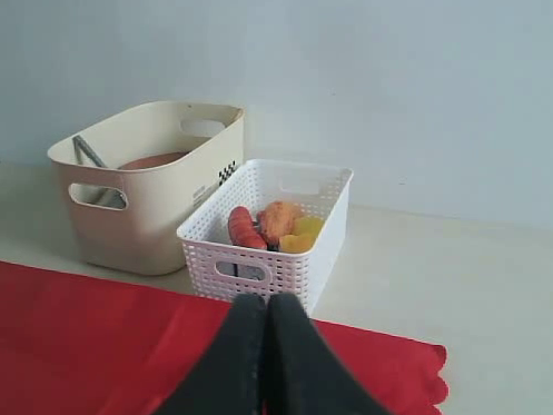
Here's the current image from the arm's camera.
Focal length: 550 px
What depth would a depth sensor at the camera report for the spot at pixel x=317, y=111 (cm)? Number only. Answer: 74.7
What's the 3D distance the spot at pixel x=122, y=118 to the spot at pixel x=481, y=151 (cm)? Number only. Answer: 48.1
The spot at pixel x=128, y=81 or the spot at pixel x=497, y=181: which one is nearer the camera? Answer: spot at pixel x=497, y=181
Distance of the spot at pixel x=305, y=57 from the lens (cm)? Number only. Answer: 71.3
